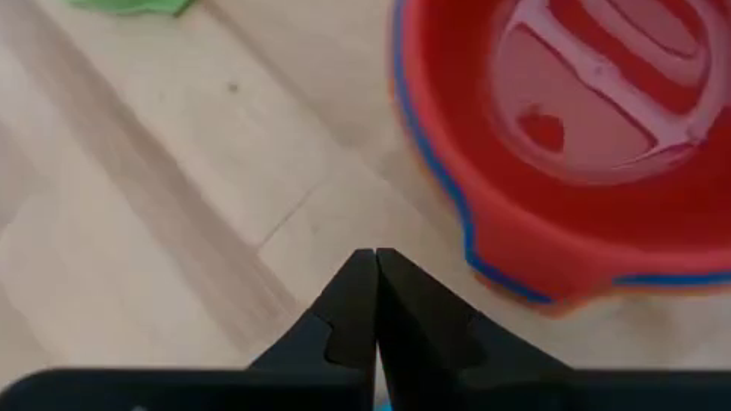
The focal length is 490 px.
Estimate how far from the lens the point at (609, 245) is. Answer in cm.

I'd say 8.2cm.

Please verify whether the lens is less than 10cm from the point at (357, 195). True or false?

false

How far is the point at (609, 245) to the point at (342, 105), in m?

approx 0.083m

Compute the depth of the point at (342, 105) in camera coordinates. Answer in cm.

Somewhere near 14.2cm.

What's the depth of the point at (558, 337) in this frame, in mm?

Its depth is about 134mm.

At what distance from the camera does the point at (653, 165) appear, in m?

0.120m, roughly.

